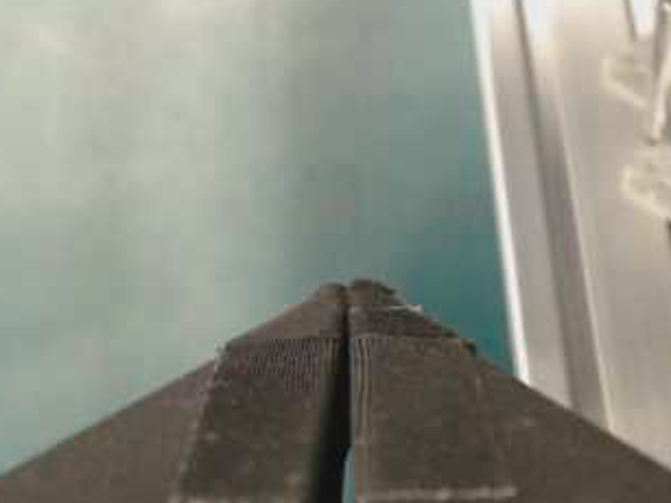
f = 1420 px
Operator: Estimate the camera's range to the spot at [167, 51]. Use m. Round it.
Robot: 0.42 m
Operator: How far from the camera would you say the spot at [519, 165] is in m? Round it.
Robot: 0.36 m
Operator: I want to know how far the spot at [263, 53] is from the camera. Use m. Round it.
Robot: 0.42 m
